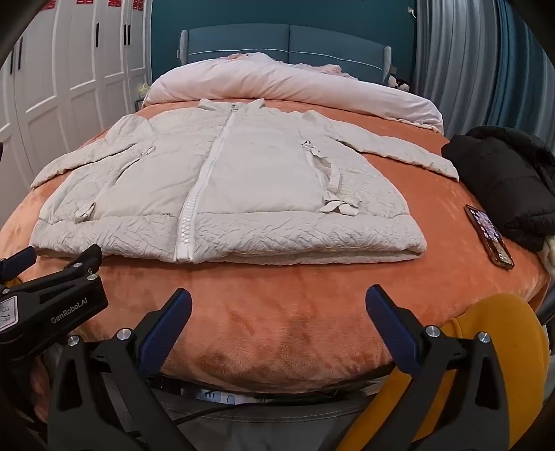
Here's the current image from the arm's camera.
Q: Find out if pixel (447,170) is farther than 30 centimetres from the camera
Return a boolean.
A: true
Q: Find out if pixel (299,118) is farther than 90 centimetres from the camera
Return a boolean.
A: false
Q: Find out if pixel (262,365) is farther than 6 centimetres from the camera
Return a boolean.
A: true
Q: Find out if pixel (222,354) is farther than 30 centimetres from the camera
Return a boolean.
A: false
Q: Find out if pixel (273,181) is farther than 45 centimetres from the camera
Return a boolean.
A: false
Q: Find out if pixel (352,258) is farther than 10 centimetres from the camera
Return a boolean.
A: true
